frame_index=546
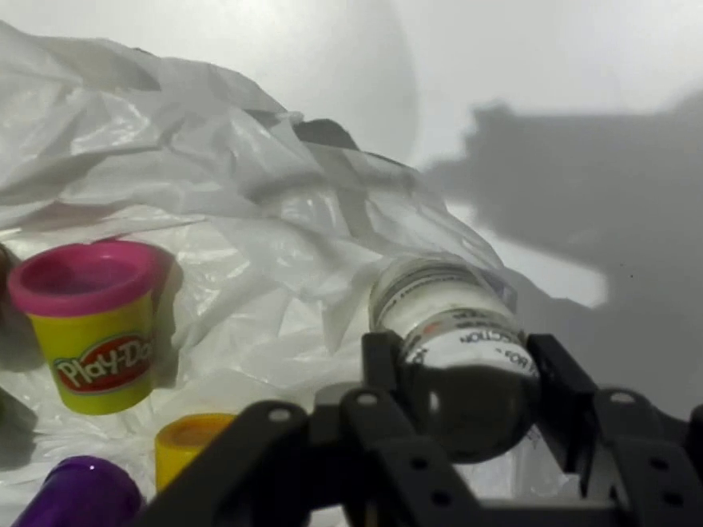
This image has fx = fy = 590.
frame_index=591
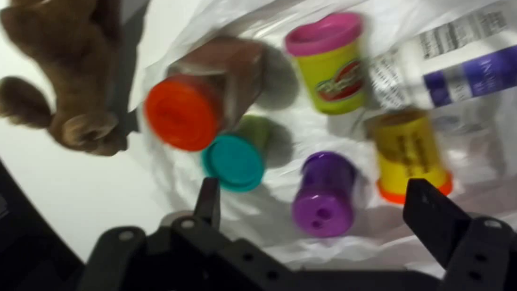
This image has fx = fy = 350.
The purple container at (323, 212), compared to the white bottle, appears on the left side in the image.
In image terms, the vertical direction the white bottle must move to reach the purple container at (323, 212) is down.
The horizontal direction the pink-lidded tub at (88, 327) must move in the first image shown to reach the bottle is right.
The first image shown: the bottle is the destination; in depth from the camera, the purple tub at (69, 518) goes closer
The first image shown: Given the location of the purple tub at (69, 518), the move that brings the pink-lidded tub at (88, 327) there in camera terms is 2.8 cm left, 8.4 cm down and 4.4 cm forward.
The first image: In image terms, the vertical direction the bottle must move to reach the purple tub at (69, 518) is down.
